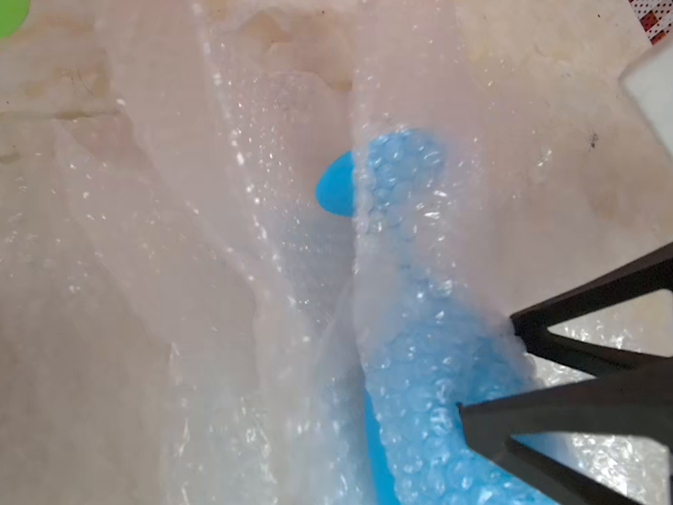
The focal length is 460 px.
I'd like to know the distance between the blue goblet at pixel <437, 436> and the spot at <120, 250>. I need it in inches. Answer in JSON.
Answer: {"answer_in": 7.0}
Nearer to camera: the spot at <594, 78>, or the blue goblet at pixel <437, 436>? Answer in JSON.
Answer: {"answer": "blue goblet at pixel <437, 436>"}
Answer this for the image: the spot at <667, 146> closer to the camera than the spot at <72, 162>? Answer in JSON.
Answer: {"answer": true}
distance from the spot at <667, 146> to the spot at <72, 162> (inches)? Answer in JSON.
Answer: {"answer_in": 10.0}
In terms of depth, which comes first from the camera: the spot at <485, 352> or the spot at <561, 213>? Answer in JSON.
Answer: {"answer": "spot at <485, 352>"}
Please tell me the depth of the spot at <50, 55> as seen from the camera. I need it in inches. Answer in JSON.
Answer: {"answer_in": 10.2}
